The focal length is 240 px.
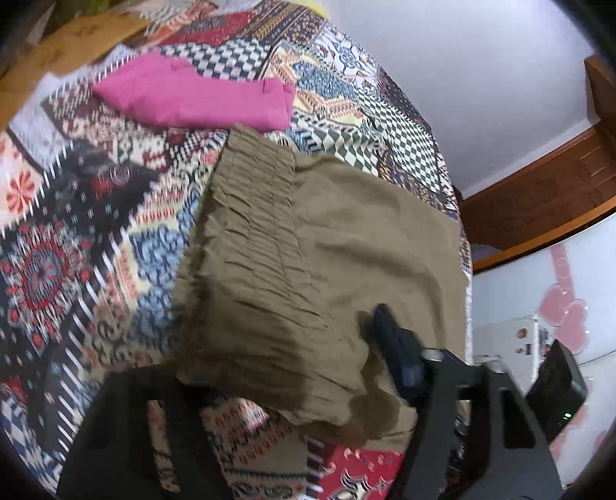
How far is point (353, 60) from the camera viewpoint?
1.490ft

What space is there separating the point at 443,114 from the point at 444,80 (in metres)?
0.302

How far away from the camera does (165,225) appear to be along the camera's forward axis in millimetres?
127

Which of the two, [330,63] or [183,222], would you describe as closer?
[183,222]

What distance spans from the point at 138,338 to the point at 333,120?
0.334 meters

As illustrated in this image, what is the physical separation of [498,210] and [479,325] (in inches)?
47.54

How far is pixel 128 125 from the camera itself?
0.178m

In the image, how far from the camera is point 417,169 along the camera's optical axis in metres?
0.443

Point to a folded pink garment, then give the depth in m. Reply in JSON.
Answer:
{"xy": [200, 96], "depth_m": 0.212}

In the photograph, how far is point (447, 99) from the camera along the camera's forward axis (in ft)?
3.879

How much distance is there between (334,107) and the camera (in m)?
0.303

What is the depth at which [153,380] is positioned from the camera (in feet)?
0.208

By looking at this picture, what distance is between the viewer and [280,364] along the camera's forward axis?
0.301ft

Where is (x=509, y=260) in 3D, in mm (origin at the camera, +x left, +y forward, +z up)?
(-1178, 1016, -78)

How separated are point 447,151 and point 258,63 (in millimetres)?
1917

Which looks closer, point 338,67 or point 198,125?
point 198,125

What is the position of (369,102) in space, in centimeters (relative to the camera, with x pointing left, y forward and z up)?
(-13.2, 42.9, 31.4)

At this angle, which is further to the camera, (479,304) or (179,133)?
(479,304)
